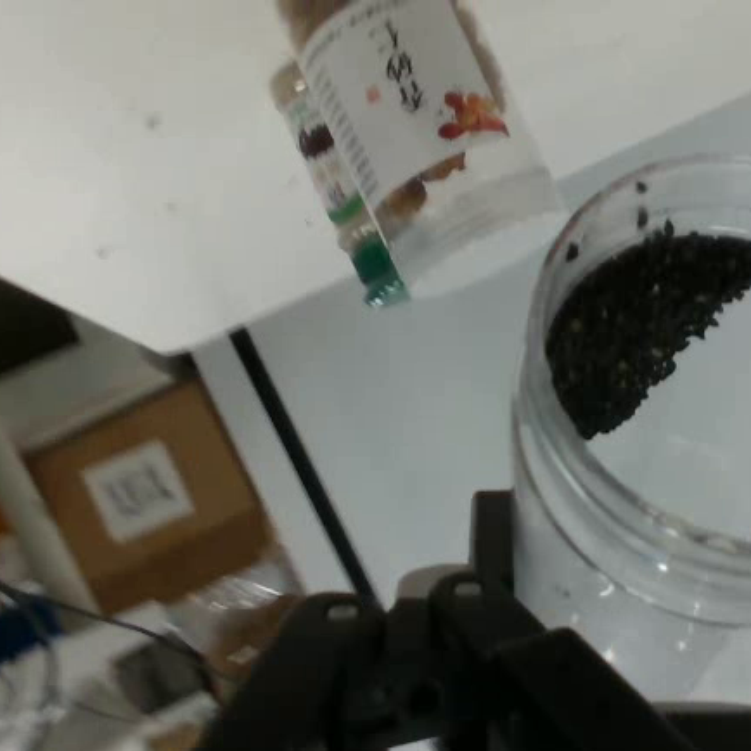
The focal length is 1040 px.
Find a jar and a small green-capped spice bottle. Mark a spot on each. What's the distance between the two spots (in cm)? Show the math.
Jar: at (440, 154), depth ≈ 34.2 cm
Small green-capped spice bottle: at (359, 237), depth ≈ 43.9 cm
Offset in the image plane ≈ 4.1 cm
Depth offset = 43.9 - 34.2 = 9.7 cm
Distance = √(offset in the image plane² + depth offset²) = √(4.1² + 9.7²) = 10.5 cm
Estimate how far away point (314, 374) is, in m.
1.143
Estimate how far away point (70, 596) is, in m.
1.075
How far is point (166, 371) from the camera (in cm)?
125.6
